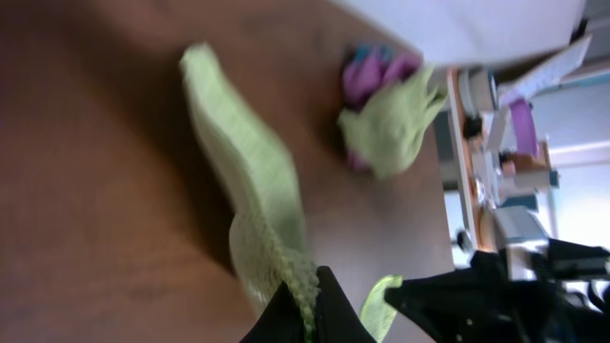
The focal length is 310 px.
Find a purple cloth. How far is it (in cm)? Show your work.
Location: (524, 128)
Edges: (519, 99), (528, 154)
Apparent size = sqrt((528 - 519)**2 + (154 - 99)**2) = 56 px
Physical size ~ 29.7 cm
Distance = focal length * physical size / apparent size = 310 * 29.7 / 56 = 164.4 cm
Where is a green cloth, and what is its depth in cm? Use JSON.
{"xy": [384, 130], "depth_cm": 46.1}
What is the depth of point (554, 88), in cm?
217.9
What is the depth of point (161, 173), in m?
0.250
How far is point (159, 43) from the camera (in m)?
0.261
